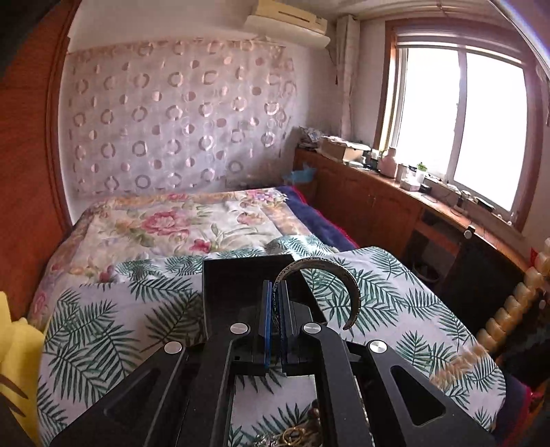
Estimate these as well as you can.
- Work out how far the leaf-print bedspread @ (x=120, y=320) is from the camera's viewpoint. Use metres. Reply in plain English.
- The leaf-print bedspread @ (x=120, y=320) sits about 0.22 m away.
- Work out how far the spot at pixel (x=256, y=110) is from the camera's viewpoint. Use metres. Reply in plain English.
- The spot at pixel (x=256, y=110) sits about 1.78 m away.
- Work out how far the spot at pixel (x=246, y=206) is from the camera's viewpoint. Use metres. Reply in plain English.
- The spot at pixel (x=246, y=206) sits about 1.26 m away.
- Work out how far the spot at pixel (x=176, y=264) is from the camera's viewpoint. Use metres. Reply in plain English.
- The spot at pixel (x=176, y=264) sits about 0.71 m away.
- Work out how far the spot at pixel (x=328, y=76) is from the camera's viewpoint. Use metres. Reply in plain English.
- The spot at pixel (x=328, y=76) sits about 1.83 m away.
- Work out how far the spot at pixel (x=222, y=199) is from the camera's viewpoint. Use metres. Reply in plain English.
- The spot at pixel (x=222, y=199) sits about 1.29 m away.
- How far does the spot at pixel (x=246, y=206) sit from the leaf-print bedspread @ (x=120, y=320) (metres)? Reply in plain English.
- 1.08 m
- For this image, determine the depth of the spot at pixel (x=336, y=60). Use metres. Reply in plain English.
- The depth is 1.66 m.
